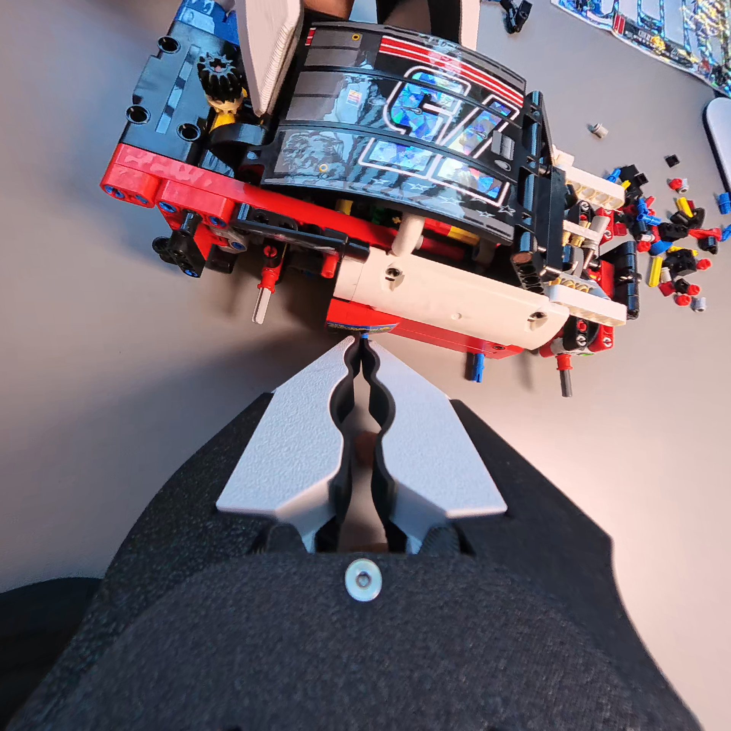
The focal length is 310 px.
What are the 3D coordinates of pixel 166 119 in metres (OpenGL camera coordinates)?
(-0.067, 0.084, -0.104)

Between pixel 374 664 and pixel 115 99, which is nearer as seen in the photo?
pixel 374 664

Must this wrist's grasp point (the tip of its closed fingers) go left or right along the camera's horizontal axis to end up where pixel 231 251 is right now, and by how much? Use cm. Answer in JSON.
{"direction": "left", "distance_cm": 5.9}

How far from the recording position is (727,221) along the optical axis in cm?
24.1

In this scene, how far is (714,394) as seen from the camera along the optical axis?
0.667 ft

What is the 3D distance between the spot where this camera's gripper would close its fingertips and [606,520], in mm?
165

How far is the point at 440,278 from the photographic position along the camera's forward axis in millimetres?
113

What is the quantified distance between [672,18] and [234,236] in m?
0.450

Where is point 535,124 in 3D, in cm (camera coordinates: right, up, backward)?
(6.4, 9.1, -11.6)

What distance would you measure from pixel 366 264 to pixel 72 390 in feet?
0.422

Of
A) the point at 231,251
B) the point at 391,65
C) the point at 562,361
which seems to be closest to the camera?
the point at 391,65

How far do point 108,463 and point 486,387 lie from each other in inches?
6.93

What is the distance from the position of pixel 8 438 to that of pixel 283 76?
0.165 m

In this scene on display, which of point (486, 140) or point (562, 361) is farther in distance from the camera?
point (562, 361)

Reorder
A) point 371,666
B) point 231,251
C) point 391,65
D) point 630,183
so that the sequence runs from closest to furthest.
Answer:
point 371,666
point 391,65
point 231,251
point 630,183

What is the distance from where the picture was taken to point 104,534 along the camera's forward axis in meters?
0.118

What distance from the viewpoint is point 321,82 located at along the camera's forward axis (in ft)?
0.329

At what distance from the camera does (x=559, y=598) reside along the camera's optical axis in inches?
2.00

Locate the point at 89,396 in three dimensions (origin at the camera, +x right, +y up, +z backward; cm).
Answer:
(-11.3, -1.2, -12.5)

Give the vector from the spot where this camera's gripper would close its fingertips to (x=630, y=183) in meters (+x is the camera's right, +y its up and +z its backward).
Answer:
(0.190, 0.116, -0.067)

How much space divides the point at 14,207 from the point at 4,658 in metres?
0.166

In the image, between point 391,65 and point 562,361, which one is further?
point 562,361

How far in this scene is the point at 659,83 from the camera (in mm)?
255

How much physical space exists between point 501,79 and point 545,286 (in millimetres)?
77

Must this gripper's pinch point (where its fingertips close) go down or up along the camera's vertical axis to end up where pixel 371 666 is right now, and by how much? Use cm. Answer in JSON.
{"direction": "down", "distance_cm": 5.5}

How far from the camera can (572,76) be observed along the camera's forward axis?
0.760ft

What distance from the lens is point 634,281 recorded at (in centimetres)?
15.5
